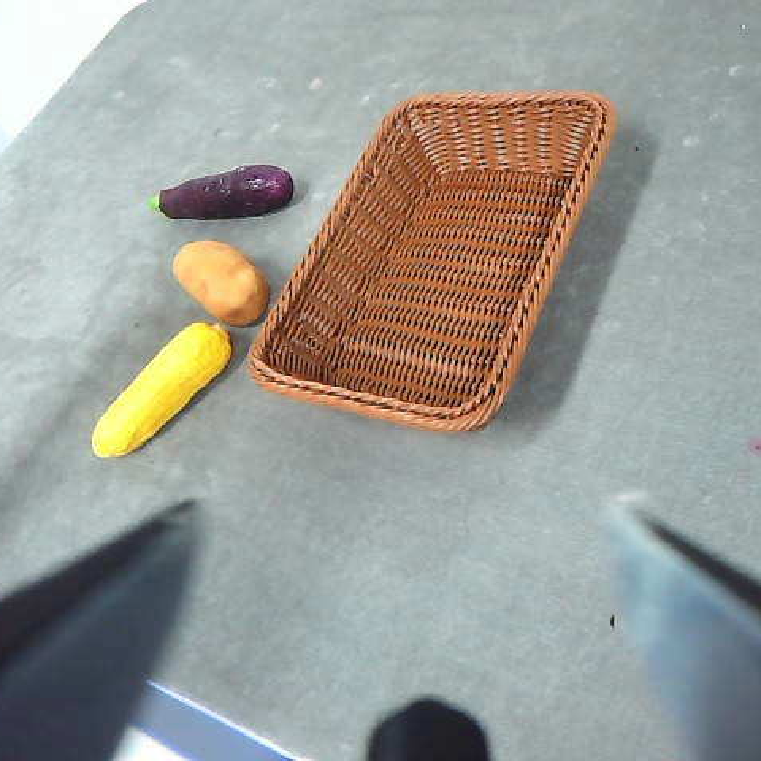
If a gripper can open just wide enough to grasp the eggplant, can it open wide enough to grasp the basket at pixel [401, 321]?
no
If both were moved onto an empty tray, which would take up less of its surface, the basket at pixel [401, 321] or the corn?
the corn
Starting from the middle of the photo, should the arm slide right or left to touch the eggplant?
left
